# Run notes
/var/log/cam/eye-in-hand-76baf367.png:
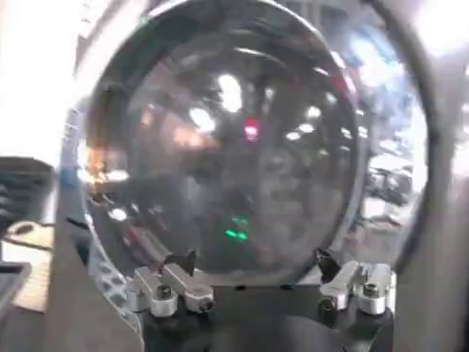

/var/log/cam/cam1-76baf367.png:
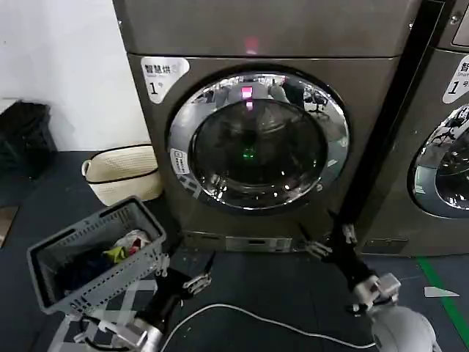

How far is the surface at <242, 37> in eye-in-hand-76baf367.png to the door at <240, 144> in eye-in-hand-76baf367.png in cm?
About 14.9 cm, straight-line.
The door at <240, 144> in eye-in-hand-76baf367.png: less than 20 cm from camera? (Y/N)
N.
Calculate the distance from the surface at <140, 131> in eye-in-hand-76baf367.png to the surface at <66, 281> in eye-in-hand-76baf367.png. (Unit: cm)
About 30.1 cm.
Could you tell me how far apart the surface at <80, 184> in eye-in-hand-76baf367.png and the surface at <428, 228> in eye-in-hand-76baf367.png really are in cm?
Roughly 50.9 cm in a straight line.
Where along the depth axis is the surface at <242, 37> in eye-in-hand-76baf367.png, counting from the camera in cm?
45.0 cm or so.
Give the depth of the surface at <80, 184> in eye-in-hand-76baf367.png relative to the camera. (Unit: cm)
Looks like 52.4 cm.
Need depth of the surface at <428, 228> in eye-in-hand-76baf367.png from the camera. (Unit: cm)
The camera is 35.9 cm from the surface at <428, 228> in eye-in-hand-76baf367.png.
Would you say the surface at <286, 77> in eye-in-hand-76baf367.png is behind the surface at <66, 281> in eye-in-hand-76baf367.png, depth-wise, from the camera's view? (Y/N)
N.
